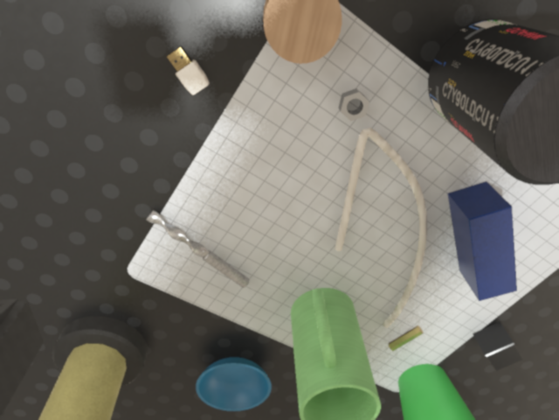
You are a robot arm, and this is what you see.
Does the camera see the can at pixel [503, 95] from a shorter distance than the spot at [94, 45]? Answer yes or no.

Yes.

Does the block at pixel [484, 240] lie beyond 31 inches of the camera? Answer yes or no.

No.

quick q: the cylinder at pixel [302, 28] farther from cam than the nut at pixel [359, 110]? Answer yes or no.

No.

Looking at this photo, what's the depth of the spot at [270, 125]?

12.6 inches.

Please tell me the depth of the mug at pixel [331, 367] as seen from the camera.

13.0 inches.

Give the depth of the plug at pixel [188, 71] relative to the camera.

11.4 inches.

